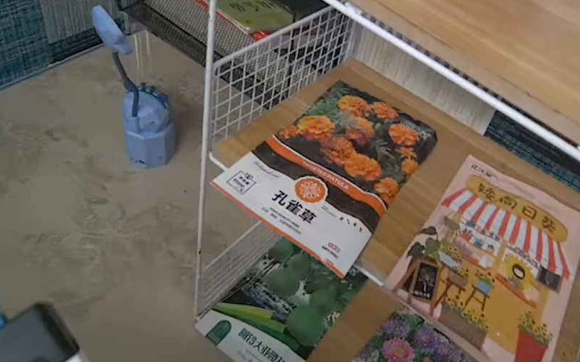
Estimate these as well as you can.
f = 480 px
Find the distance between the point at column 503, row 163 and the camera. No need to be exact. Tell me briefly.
Approximately 42 cm.
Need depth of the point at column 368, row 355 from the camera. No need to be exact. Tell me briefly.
Its depth is about 55 cm.
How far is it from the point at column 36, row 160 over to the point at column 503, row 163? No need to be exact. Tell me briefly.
Around 57 cm.
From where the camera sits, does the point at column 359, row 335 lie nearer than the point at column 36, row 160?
yep
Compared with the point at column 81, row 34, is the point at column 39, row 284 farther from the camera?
nope
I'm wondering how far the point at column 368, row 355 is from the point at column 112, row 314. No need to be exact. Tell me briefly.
About 28 cm, straight-line.
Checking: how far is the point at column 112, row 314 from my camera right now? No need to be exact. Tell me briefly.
That's 57 cm.
